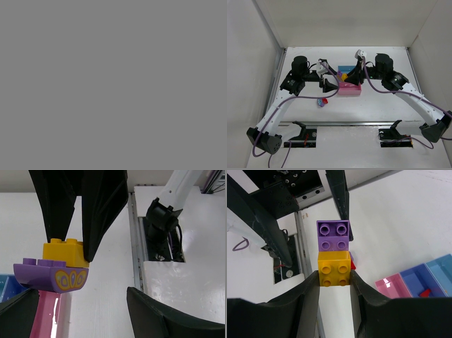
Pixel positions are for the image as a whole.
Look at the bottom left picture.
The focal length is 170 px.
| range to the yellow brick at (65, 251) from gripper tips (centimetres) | 4 |
